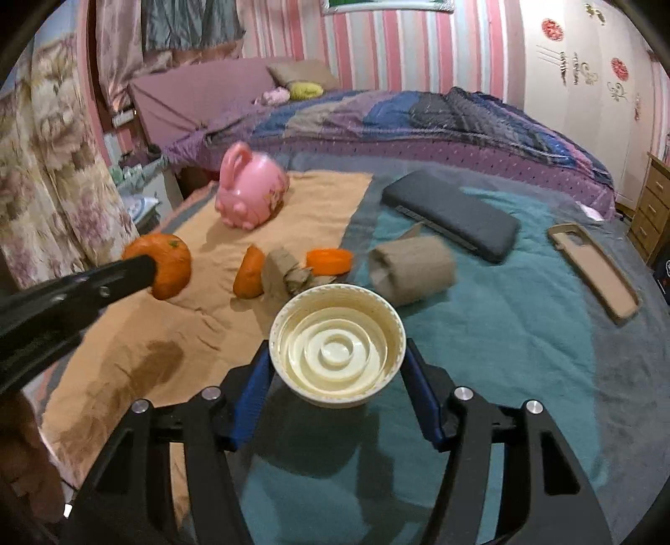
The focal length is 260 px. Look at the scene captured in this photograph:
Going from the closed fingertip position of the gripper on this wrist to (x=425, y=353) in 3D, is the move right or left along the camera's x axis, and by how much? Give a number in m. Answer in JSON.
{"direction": "right", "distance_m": 0.057}

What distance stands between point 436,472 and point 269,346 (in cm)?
11.0

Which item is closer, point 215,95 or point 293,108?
point 293,108

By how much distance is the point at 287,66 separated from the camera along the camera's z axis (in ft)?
6.111

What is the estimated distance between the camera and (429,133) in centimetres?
67.6

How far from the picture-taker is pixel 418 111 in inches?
30.50

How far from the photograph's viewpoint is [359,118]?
788 millimetres

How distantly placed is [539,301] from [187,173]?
1486 mm

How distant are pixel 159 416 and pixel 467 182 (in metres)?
0.380

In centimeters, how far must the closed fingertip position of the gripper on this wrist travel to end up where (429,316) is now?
8.2

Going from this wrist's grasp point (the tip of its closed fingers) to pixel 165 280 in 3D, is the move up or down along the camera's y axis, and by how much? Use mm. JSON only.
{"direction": "up", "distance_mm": 34}

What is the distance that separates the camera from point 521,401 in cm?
11.7

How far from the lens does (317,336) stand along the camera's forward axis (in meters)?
0.118

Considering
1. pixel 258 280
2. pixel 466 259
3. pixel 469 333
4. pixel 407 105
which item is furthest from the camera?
pixel 407 105

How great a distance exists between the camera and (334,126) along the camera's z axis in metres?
0.792

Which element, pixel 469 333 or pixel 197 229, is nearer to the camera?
pixel 469 333

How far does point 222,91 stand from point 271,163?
1.837 metres

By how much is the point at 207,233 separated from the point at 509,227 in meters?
0.345

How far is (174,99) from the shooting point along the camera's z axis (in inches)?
43.04

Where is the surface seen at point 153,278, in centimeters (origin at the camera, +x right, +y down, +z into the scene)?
(-9.9, 0.2, 11.6)

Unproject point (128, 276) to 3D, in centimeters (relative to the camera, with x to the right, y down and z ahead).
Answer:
(-10.4, 0.1, 9.8)

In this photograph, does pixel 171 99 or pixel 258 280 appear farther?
pixel 171 99

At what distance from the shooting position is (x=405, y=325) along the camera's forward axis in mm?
175

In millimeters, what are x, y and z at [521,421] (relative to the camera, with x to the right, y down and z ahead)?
(58, 45, 55)

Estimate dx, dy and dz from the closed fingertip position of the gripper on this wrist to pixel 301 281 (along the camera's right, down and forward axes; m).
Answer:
(-0.024, -0.032, 0.041)

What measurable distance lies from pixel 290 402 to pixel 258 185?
0.216m

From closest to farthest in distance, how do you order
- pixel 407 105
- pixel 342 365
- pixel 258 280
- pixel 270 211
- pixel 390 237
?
pixel 342 365
pixel 258 280
pixel 390 237
pixel 270 211
pixel 407 105
